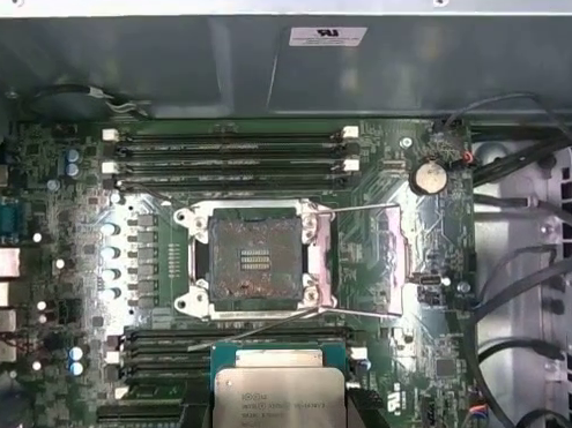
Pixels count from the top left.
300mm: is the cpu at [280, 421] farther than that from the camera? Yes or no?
No
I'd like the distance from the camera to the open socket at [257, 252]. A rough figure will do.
290mm
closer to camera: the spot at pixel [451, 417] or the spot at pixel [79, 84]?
The spot at pixel [79, 84]
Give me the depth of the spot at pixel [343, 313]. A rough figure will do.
296mm
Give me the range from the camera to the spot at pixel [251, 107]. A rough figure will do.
282mm
